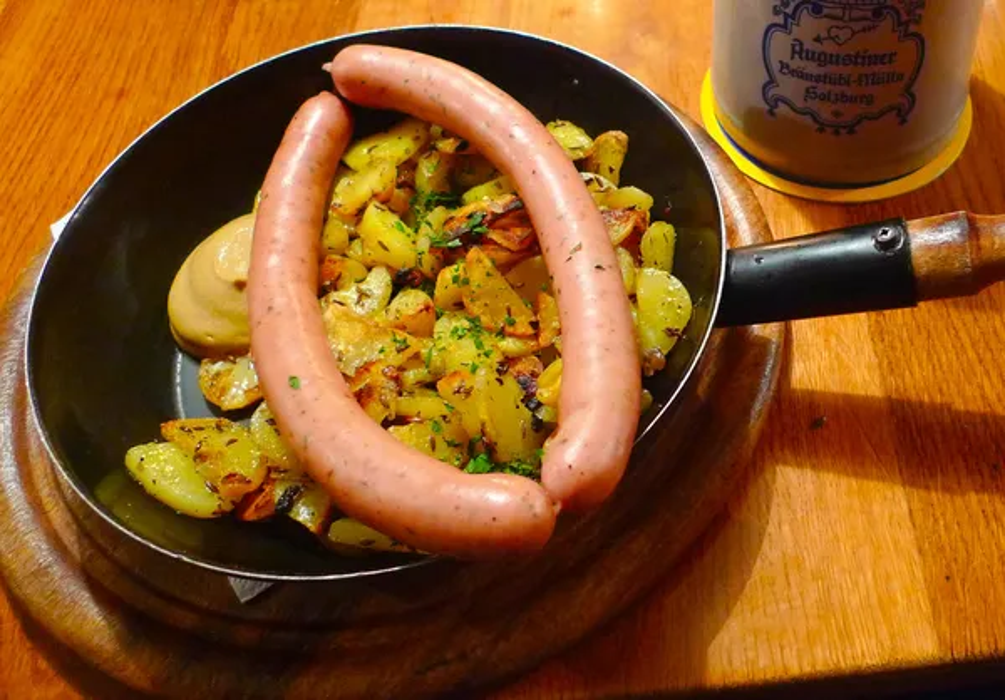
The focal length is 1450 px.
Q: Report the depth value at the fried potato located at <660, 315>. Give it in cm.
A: 47.5 cm.
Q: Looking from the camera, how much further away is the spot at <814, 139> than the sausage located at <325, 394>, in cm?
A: 9.3 cm.
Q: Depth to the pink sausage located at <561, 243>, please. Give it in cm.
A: 45.3 cm.
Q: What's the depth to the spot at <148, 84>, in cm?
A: 63.8 cm.
